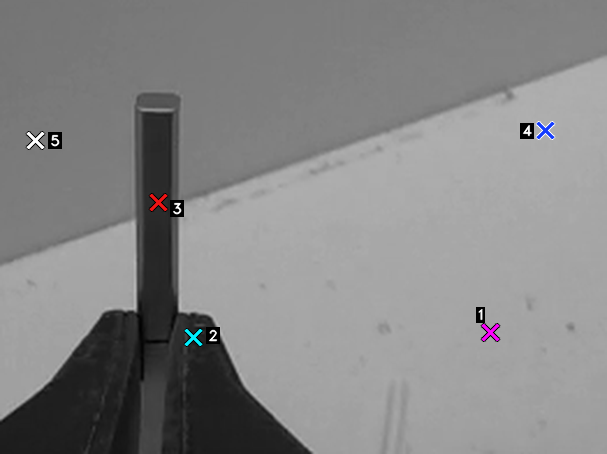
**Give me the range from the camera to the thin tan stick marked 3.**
about 13.4 centimetres

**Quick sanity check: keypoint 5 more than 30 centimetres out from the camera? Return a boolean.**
true

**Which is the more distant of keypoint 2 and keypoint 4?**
keypoint 4

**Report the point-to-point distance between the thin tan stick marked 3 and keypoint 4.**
about 58.2 centimetres

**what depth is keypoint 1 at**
about 55.5 centimetres

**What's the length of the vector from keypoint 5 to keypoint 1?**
about 30.3 centimetres

